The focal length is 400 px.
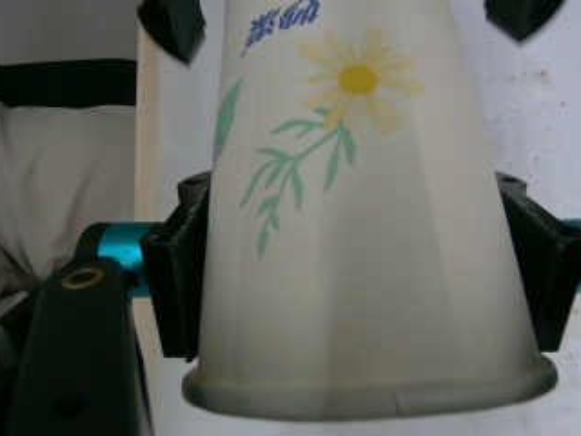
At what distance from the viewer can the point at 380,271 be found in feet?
0.20

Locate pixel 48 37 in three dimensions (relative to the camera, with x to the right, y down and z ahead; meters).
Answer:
(-0.505, -0.379, 0.855)

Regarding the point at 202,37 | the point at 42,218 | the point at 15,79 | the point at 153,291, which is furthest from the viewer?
the point at 15,79

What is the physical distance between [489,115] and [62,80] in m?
0.44

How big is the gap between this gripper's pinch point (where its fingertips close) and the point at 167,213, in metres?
0.12

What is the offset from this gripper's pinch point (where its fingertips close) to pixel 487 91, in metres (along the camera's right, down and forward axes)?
(0.091, -0.075, 0.096)

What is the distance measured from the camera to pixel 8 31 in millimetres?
862

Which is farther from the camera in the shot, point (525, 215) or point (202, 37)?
point (202, 37)

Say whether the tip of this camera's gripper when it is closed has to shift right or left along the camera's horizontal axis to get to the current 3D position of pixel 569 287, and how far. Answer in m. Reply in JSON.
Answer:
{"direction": "right", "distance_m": 0.037}

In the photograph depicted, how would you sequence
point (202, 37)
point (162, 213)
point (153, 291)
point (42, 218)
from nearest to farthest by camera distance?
1. point (153, 291)
2. point (202, 37)
3. point (162, 213)
4. point (42, 218)

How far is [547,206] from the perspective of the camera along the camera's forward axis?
19.1cm

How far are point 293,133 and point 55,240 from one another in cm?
34.9

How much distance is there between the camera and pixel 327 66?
6.3 centimetres

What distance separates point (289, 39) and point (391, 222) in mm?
34

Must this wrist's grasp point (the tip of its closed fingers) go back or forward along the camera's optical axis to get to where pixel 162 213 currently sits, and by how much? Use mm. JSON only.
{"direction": "forward", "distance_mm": 89}

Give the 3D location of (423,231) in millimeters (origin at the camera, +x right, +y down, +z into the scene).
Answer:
(21, 2, 61)

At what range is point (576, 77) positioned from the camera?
0.21 metres

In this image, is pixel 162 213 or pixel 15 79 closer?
pixel 162 213

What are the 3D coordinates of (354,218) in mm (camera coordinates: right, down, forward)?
(10, 0, 61)

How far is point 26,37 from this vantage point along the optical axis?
857 millimetres

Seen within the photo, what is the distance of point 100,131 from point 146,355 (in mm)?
245

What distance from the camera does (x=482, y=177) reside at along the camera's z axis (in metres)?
0.07

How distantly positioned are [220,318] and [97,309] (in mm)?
19

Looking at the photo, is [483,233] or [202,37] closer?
[483,233]

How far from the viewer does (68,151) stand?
0.35 metres

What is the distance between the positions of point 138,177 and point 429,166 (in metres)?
0.17

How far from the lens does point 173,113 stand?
8.39 inches
